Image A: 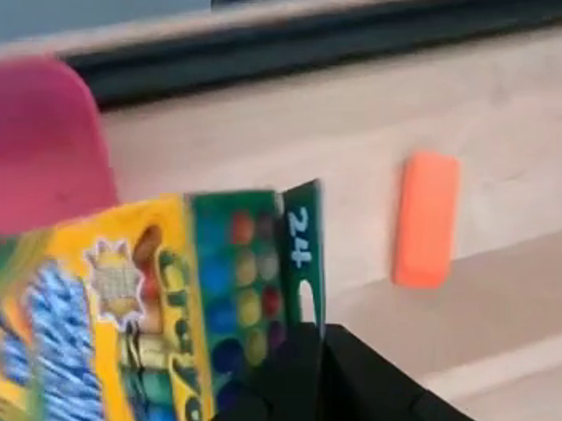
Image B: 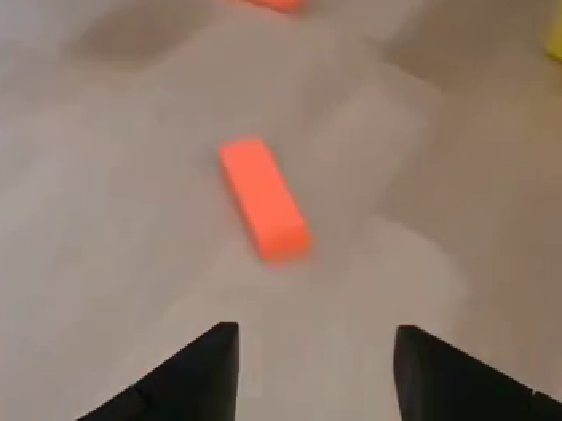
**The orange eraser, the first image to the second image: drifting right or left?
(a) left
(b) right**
(a)

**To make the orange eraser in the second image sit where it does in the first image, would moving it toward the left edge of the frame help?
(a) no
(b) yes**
(a)

